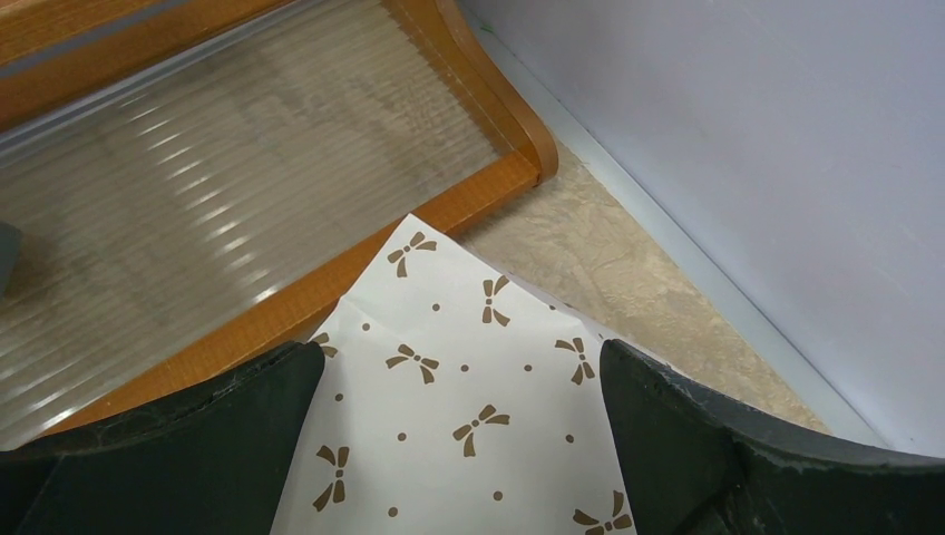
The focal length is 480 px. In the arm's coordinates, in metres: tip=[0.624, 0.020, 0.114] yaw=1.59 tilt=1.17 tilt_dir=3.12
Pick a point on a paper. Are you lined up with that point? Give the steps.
Paper: pixel (457, 443)
Going straight down, the gripper lands at: (454, 351)
Offset right in the image ≈ 0.001 m
Offset up in the image ≈ -0.027 m
Image right, in the arm's axes = (cos(yaw), sin(yaw)) = (cos(1.59), sin(1.59)) = (-0.019, 1.000)
Image up, in the arm's axes = (-sin(yaw), cos(yaw)) = (-1.000, -0.019)
Move = offset right × image right + offset up × image up = 0.001 × (-0.019, 1.000) + (-0.027) × (-1.000, -0.019) = (0.027, 0.002) m
New position = tip + move = (0.624, 0.020) + (0.027, 0.002) = (0.651, 0.022) m
Length of the move = √(0.027² + 0.002²) = 0.027 m
Lined up (within 0.02 m)? 0.027 ≥ 0.02, so no
